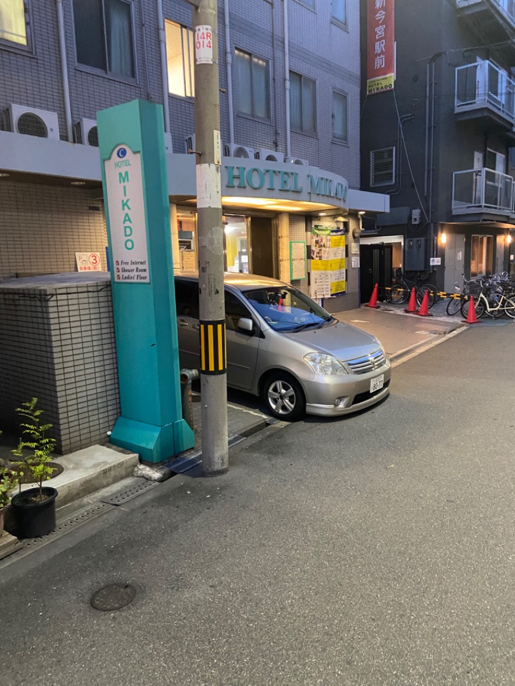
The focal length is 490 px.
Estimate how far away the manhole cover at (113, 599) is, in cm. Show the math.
Endpoints: (89, 603), (136, 591)
Physical size ≈ 28.5 cm
Size in pixels = √((136 − 89)² + (603 − 591)²) = 49 px
Distance = focal length × physical size / size in pixels = 490 × 28.5 / 49 = 285.0 cm
